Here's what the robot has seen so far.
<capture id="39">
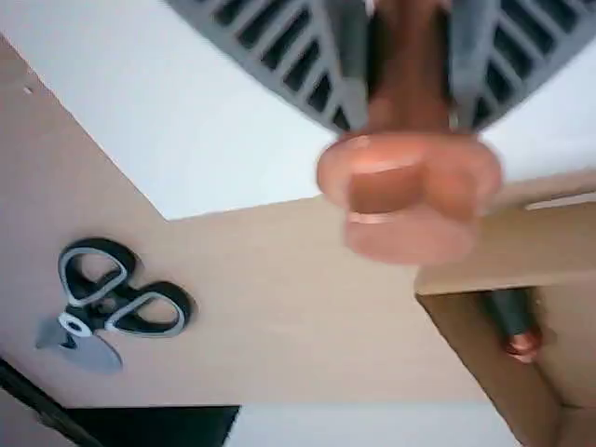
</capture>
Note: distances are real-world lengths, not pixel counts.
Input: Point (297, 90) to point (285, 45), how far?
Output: 0.3 inches
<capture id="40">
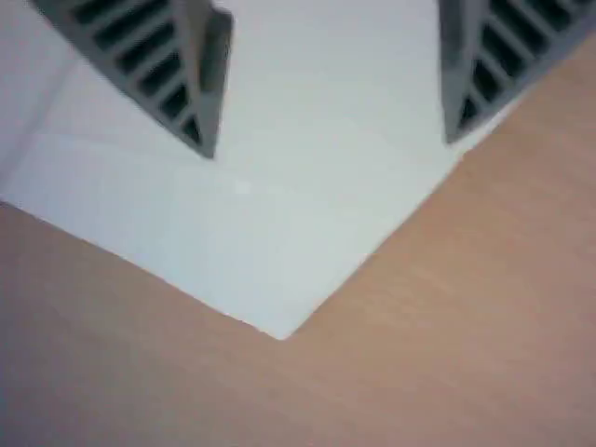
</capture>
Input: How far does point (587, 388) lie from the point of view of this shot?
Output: 9.3 inches
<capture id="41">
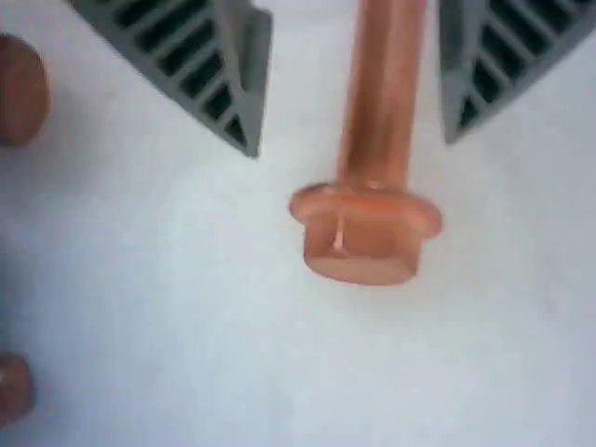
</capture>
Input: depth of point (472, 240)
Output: 5.5 inches
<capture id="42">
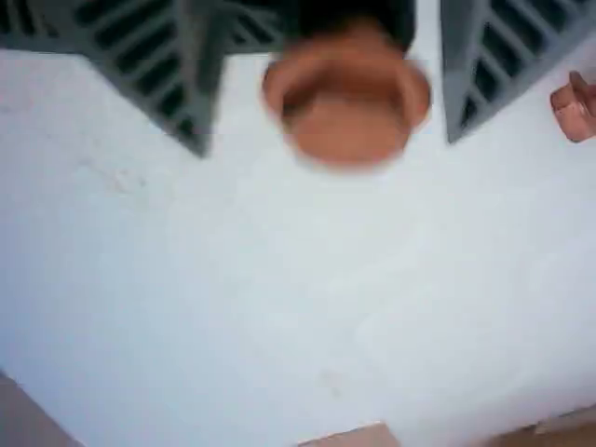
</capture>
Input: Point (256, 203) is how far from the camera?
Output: 10.4 inches
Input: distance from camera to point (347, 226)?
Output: 10.6 inches
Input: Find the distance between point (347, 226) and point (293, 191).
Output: 1.6 inches
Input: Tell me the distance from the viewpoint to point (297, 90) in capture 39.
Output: 2.9 inches
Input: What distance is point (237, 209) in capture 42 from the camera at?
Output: 10.2 inches
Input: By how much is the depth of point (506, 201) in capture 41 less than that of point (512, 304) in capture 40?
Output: 3.9 inches
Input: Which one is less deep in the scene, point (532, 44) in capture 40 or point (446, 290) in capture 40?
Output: point (532, 44) in capture 40
